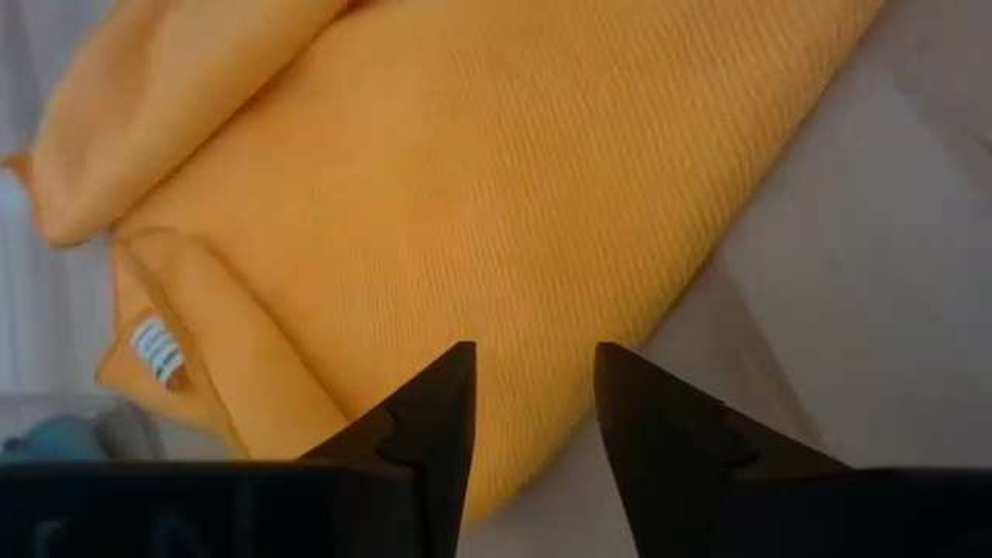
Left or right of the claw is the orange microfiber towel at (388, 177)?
Left.
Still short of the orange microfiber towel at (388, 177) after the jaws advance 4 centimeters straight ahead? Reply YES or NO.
YES.
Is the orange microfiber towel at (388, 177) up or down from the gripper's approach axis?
Up.
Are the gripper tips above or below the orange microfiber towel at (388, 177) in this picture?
Below.
